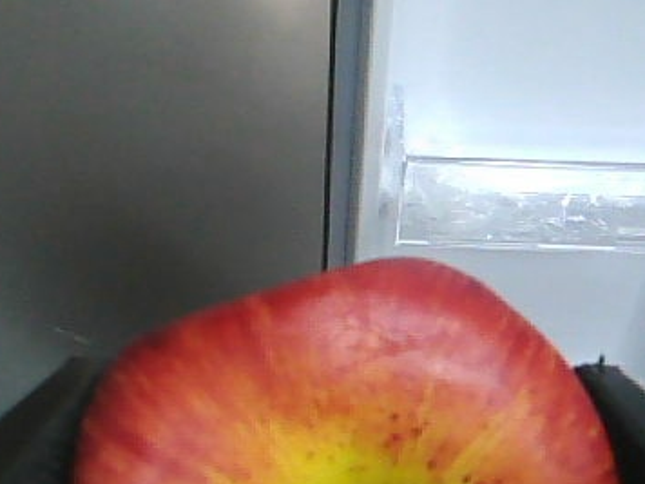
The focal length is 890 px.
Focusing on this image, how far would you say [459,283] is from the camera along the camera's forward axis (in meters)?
0.106

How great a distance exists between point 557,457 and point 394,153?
1.731 ft

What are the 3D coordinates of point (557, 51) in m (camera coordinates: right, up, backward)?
(0.158, 0.129, -0.595)

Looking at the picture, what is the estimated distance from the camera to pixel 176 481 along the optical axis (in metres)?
0.092

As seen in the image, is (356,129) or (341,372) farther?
(356,129)

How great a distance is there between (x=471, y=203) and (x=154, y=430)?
0.528 meters

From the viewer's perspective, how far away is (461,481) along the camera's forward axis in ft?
0.312

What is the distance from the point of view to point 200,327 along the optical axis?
0.102 m

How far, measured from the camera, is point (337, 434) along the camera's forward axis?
95mm

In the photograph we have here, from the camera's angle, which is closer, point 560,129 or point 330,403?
point 330,403

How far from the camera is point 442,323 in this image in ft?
0.327

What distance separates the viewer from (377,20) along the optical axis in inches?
21.55

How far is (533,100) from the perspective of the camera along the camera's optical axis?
0.623 m

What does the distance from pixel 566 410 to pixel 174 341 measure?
0.145 ft

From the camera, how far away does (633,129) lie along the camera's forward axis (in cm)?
64.2

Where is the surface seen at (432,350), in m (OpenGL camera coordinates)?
(0.012, -0.012, -0.098)

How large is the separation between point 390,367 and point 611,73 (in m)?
0.561

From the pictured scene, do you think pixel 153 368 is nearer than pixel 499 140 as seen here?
Yes

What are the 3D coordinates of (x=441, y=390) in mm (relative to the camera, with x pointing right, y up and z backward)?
(13, -16, -97)

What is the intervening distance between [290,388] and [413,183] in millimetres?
498
